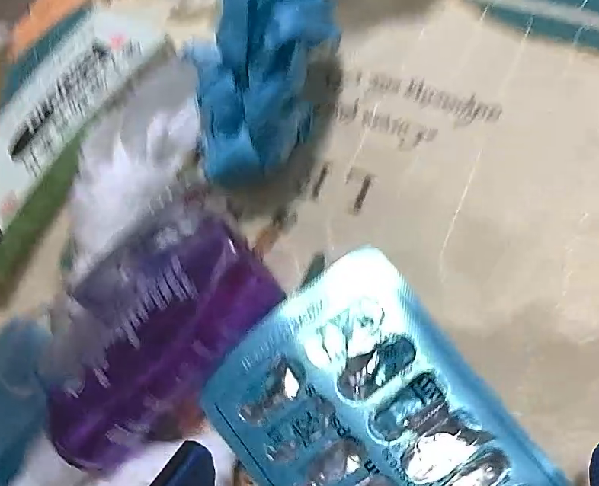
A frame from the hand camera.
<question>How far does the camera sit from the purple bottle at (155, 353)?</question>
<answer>12.5 cm or so.</answer>
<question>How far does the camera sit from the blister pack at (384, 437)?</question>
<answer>11.1 cm or so.</answer>
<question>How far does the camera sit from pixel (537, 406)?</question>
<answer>11.1 cm or so.</answer>
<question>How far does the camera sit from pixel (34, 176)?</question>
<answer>17.7 cm or so.</answer>
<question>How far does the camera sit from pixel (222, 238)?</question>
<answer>13.0 cm or so.</answer>
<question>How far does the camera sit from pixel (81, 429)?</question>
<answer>12.6 cm or so.</answer>
